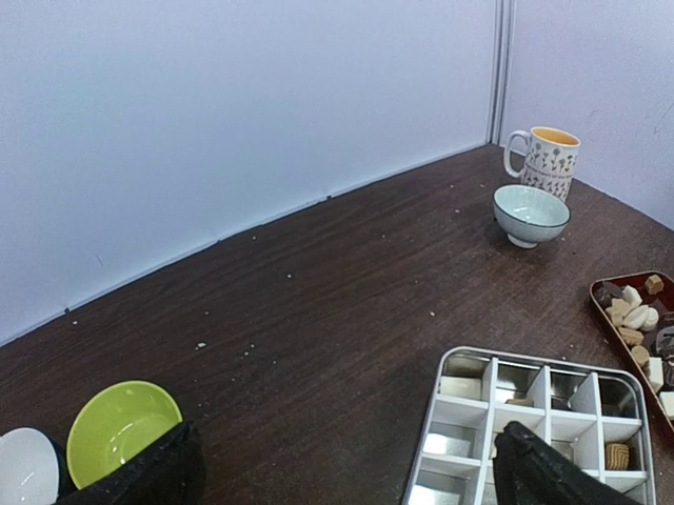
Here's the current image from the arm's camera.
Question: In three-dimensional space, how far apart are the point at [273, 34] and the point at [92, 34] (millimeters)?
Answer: 248 millimeters

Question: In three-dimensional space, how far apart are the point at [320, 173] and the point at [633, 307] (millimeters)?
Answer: 510 millimeters

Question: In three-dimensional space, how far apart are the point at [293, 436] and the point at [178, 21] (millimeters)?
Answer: 489 millimeters

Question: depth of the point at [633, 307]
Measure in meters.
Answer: 0.323 meters

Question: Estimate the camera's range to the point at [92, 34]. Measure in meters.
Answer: 0.288 meters

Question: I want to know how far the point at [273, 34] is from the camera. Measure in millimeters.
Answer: 423 millimeters

